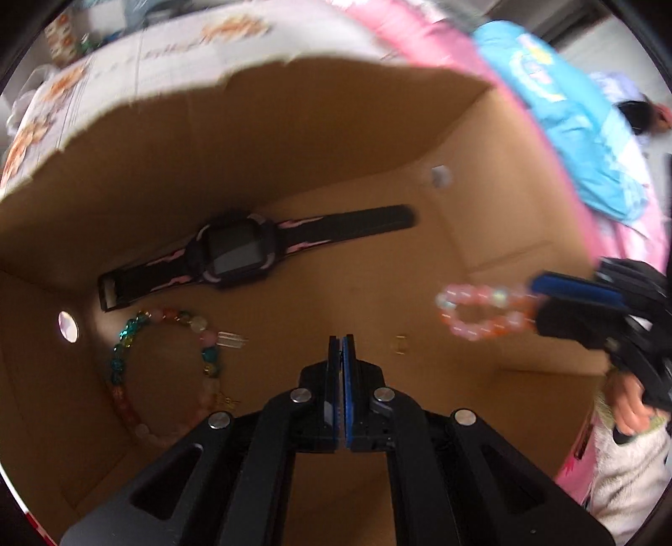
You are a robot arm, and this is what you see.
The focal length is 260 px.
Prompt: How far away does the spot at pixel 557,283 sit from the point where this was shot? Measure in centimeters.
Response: 7.1 cm

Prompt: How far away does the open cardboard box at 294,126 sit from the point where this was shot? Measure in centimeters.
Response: 11.2 cm

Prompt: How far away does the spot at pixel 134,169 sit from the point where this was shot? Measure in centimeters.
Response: 7.7 cm

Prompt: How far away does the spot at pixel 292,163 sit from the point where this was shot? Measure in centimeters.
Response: 14.2 cm

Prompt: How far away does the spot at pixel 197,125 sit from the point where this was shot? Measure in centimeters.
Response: 7.9 cm

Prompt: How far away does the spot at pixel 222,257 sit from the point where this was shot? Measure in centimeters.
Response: 13.6 cm

